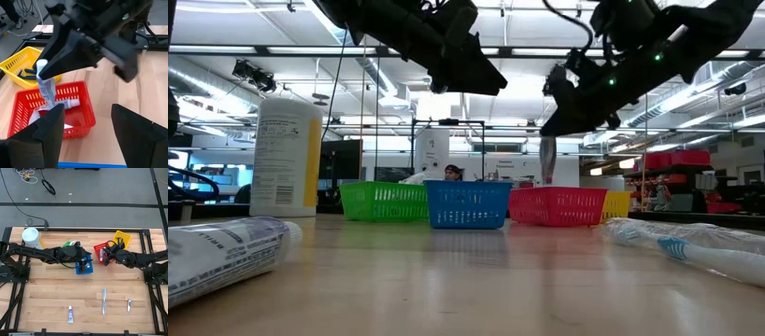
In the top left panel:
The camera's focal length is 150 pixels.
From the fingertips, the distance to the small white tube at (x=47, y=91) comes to 13.6 cm.
